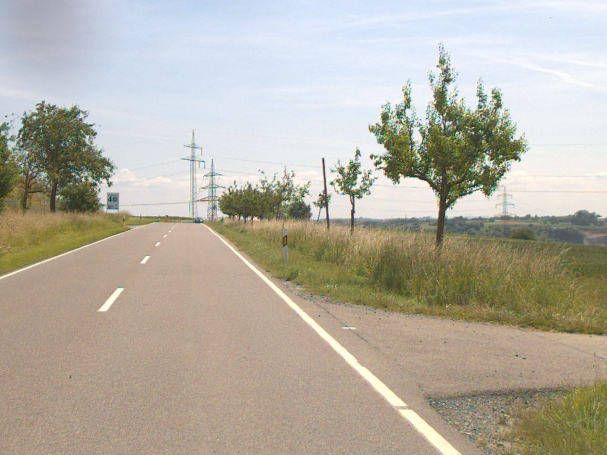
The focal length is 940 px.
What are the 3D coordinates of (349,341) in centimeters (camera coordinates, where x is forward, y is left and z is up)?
(1124, -54, -128)

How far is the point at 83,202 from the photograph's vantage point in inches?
2786

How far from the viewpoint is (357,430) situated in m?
6.79

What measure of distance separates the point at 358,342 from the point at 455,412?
11.1ft

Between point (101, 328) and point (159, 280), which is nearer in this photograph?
point (101, 328)

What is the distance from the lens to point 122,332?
1168 cm

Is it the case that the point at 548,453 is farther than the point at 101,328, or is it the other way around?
the point at 101,328

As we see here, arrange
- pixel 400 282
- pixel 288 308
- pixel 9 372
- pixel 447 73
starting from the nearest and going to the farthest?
pixel 9 372 → pixel 288 308 → pixel 400 282 → pixel 447 73

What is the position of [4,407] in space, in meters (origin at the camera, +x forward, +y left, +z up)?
(7.08, 2.28, -1.32)

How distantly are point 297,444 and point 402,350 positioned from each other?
4636 mm

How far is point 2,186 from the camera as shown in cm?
3810

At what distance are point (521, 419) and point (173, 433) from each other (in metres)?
2.83

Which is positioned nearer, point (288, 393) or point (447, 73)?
point (288, 393)

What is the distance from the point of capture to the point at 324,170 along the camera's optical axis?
36.9 m

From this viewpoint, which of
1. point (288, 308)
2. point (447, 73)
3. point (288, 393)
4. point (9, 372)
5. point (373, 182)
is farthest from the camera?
point (373, 182)

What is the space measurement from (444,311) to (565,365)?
5029mm

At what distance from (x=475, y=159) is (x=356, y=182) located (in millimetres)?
8917

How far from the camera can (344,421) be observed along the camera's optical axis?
23.1 ft

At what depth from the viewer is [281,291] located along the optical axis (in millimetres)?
17963

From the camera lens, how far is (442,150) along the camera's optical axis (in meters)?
20.3

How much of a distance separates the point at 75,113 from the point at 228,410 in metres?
55.5

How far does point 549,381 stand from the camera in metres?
9.36

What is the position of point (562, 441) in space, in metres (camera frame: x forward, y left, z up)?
(6.68, -1.76, -1.39)
